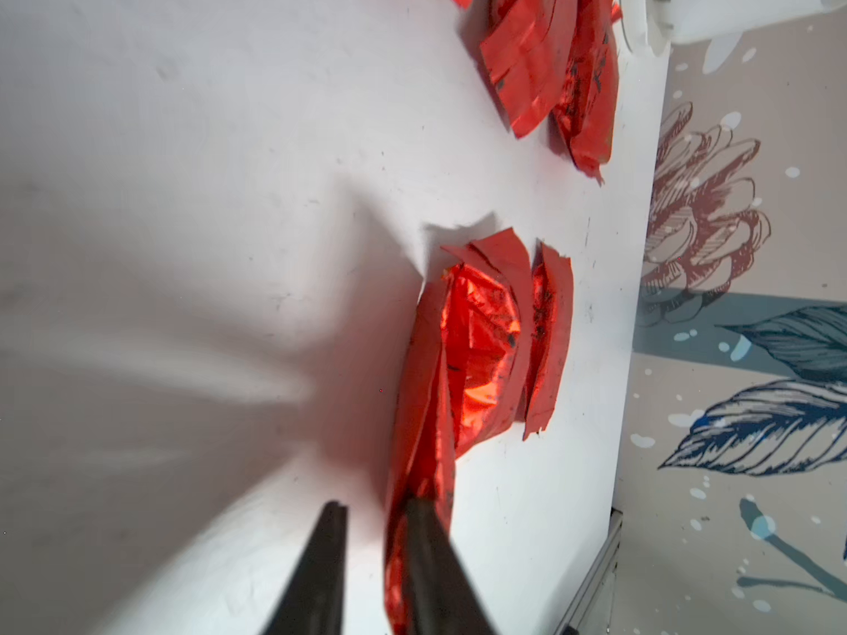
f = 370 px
Prompt: Could you work out how far sideways the hand needs to shift to line up with the red foil sachet at pixel (474, 383)?
A: left: 3 centimetres
B: right: 3 centimetres
Response: B

Prompt: In the direction the gripper is pointing, how far off is the red foil sachet at pixel (474, 383)?
A: 5 centimetres
B: 2 centimetres
C: 3 centimetres
Response: A

